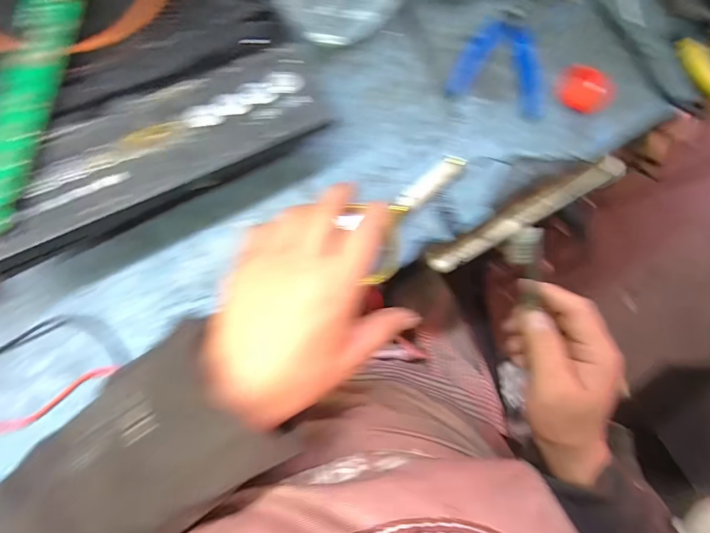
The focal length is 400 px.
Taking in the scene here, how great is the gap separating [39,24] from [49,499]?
0.307m

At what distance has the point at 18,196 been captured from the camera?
26.5cm

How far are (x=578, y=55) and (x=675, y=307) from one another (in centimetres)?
116.0

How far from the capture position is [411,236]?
0.338m

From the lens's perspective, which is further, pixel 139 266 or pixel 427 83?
pixel 427 83

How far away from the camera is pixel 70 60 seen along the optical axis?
28.0cm

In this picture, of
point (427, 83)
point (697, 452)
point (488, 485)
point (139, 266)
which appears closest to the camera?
point (488, 485)

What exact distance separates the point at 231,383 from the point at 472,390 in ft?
1.164

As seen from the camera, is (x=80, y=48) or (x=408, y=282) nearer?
(x=80, y=48)

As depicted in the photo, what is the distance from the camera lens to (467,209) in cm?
35.0

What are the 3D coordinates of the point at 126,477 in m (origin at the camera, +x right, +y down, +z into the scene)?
(-0.119, 0.110, 0.208)

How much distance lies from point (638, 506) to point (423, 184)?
1.007 ft

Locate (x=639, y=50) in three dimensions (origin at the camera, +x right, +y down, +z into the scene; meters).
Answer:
(0.274, -0.208, 0.385)

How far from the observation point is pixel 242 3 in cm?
31.1

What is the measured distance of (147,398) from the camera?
220 mm

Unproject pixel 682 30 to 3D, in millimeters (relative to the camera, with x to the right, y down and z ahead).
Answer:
(316, -228, 385)

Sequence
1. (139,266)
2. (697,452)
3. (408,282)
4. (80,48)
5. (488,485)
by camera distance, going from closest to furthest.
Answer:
1. (488,485)
2. (80,48)
3. (139,266)
4. (408,282)
5. (697,452)

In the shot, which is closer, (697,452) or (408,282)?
(408,282)

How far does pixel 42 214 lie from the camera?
10.60 inches

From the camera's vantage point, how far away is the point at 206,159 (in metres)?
0.287

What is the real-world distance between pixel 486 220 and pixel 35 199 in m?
0.342

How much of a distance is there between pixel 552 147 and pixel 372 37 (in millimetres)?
194

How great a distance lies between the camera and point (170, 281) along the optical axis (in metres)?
0.332
